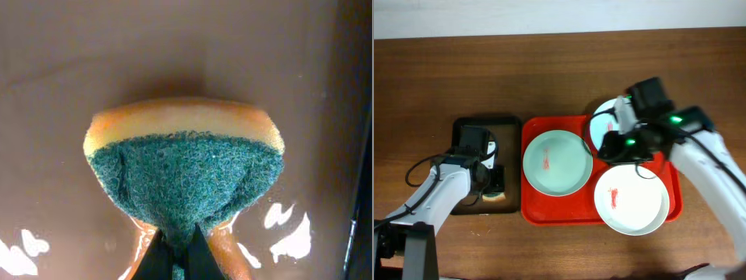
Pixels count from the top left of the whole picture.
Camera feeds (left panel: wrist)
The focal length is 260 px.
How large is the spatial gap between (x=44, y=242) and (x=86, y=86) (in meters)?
0.061

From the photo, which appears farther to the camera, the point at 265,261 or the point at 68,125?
the point at 265,261

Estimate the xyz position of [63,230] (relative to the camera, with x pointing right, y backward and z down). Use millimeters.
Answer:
(-46, -96, 34)

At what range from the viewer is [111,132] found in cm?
8.0

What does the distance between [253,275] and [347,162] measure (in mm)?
60

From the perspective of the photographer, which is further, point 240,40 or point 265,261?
point 265,261

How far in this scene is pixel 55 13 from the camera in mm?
78

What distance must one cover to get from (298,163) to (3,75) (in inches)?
4.10

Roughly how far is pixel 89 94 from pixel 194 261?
60 mm

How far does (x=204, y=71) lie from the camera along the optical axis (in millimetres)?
86

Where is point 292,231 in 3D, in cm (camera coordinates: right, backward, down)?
(4.3, -10.5, 3.7)

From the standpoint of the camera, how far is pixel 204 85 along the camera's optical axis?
0.087 metres

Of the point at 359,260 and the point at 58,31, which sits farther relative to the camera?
the point at 359,260

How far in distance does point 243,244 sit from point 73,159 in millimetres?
73

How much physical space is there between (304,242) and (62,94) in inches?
4.22

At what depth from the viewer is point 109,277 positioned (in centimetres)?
10.4

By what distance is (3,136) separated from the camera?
8.5 centimetres

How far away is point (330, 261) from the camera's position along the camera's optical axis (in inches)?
4.33

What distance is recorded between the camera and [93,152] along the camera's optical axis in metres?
0.080

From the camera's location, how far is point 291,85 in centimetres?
9.0

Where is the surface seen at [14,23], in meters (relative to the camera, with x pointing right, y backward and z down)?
(-0.051, -0.077, -0.035)
